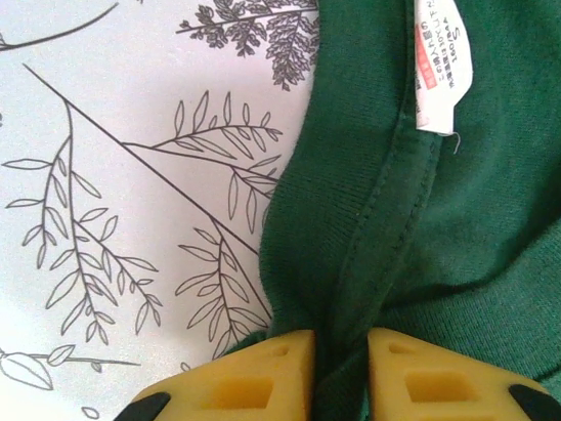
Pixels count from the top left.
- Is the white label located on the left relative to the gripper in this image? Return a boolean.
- false
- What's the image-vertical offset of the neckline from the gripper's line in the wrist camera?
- up 1 inch
